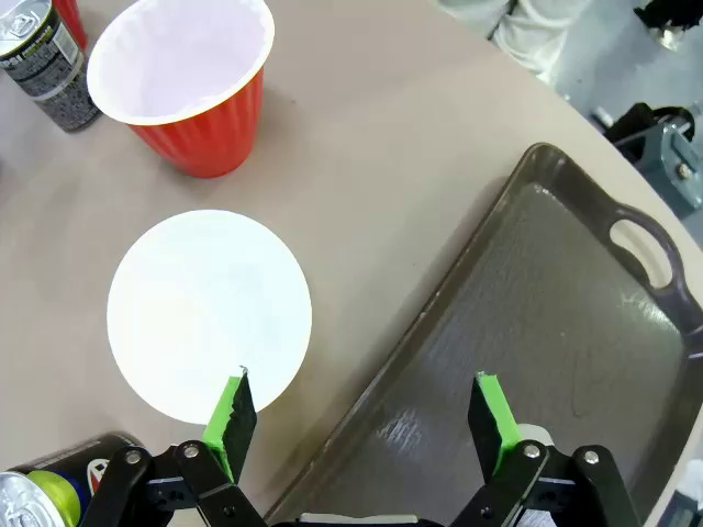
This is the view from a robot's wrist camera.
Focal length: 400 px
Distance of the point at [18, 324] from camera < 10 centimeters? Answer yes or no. No.
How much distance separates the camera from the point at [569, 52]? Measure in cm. 148.6 centimeters.
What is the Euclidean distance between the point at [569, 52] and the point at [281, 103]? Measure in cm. 184.6 centimeters.
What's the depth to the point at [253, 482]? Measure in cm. 22.8 centimeters.
